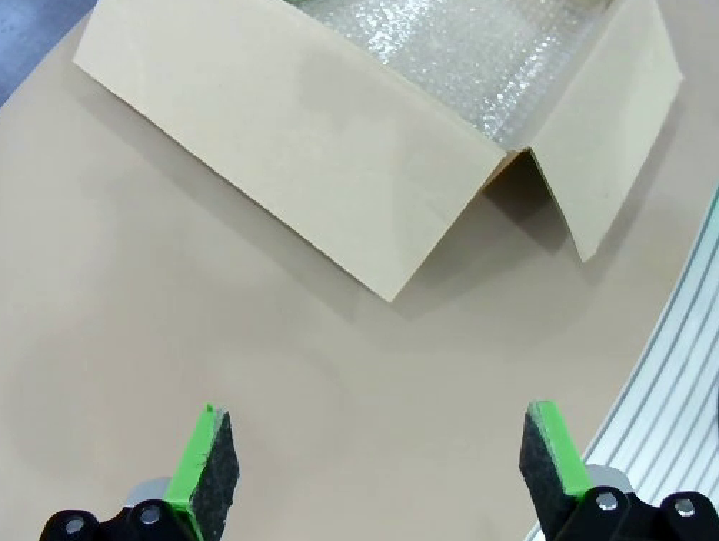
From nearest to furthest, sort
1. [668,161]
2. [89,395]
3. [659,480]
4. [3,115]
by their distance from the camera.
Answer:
1. [89,395]
2. [3,115]
3. [668,161]
4. [659,480]

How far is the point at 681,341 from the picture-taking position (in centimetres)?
55.8

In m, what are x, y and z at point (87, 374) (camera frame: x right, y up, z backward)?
(-0.209, -0.080, -0.357)

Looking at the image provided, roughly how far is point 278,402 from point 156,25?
30.1 cm

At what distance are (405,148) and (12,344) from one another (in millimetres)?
342

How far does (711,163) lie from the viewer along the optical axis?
1.468ft

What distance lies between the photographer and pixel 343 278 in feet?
1.281

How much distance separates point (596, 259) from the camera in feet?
1.360

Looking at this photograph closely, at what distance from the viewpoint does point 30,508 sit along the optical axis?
331mm

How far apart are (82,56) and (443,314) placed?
1.210ft

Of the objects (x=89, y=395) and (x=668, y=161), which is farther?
(x=668, y=161)

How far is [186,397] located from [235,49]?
25.4 centimetres

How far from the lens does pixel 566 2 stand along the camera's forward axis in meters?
0.444

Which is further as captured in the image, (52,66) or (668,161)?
(668,161)

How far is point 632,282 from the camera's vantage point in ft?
1.359

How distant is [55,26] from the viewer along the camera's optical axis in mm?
1415

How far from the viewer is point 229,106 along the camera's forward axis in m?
0.348

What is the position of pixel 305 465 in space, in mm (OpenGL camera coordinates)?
(-40, -144, -364)

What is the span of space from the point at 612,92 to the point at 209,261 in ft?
1.092

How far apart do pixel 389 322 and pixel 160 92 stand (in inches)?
9.75

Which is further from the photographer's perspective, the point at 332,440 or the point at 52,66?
the point at 52,66

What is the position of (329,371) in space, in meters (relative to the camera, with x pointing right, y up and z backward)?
(-0.022, -0.074, -0.378)

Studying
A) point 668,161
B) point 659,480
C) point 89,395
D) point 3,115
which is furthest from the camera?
point 659,480
